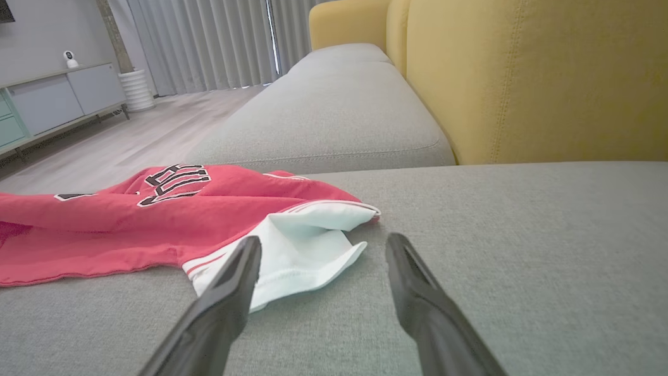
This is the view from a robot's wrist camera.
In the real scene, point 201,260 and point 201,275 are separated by 1.7 centimeters, point to point.
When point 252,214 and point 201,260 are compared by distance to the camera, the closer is point 201,260.
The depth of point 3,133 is 176.6 centimeters.
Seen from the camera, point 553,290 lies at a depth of 19.2 centimeters.
